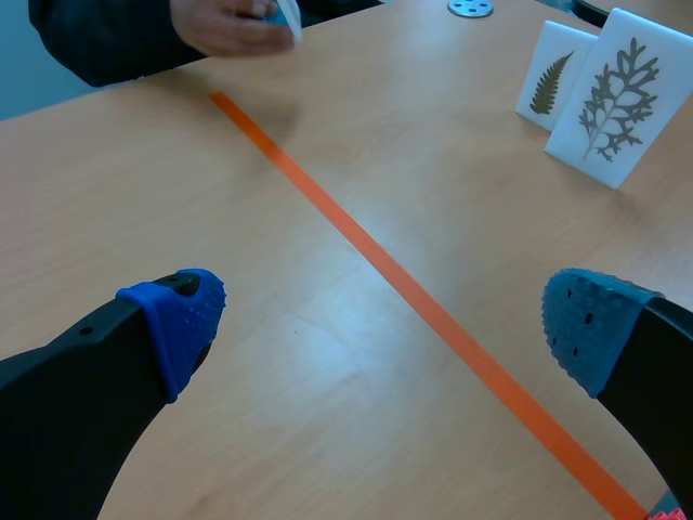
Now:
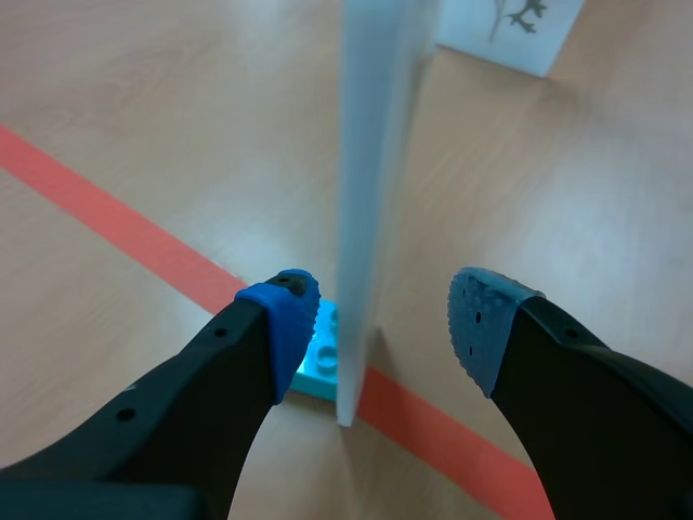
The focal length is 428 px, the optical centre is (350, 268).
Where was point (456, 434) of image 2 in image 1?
[489, 360]
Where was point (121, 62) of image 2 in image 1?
[355, 132]
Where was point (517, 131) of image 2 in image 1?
[580, 221]
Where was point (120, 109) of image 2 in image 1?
[351, 161]
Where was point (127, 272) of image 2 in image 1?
[347, 247]
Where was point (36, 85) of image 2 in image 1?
[310, 138]
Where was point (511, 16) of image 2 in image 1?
[598, 149]
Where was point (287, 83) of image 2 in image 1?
[445, 163]
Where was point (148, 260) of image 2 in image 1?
[358, 244]
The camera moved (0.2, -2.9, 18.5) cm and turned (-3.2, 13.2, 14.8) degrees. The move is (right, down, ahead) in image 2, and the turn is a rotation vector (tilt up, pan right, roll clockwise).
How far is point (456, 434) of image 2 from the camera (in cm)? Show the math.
In image 1: (489, 360)
Lens distortion: small
With the camera's turn undone = (489, 360) rotated by (3.2, -13.2, -14.8) degrees = (401, 308)
Disparity in y = 308 - 434 = -126 px
Pixels from centre = 308 - 268 = 40 px
Depth = (focal length × move down - pixels from centre × move ahead) / disparity = (428 × (-2.9) - 40 × 18.5) / (-126) = (-1241.2 - 740) / (-126) = -1981.2 / (-126) = 15.7 cm
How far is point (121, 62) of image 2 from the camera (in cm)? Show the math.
In image 1: (355, 132)
Lens distortion: small
With the camera's turn undone = (355, 132) rotated by (3.2, -13.2, -14.8) degrees = (214, 117)
Disparity in x = 214 - 121 = 93 px
Pixels from centre = 214 - 350 = -136 px
Depth = (focal length × move right - pixels from centre × move ahead) / disparity = (428 × 0.2 - (-136) × 18.5) / 93 = (85.6 - (-2516)) / 93 = 2601.6 / 93 = 28.0 cm
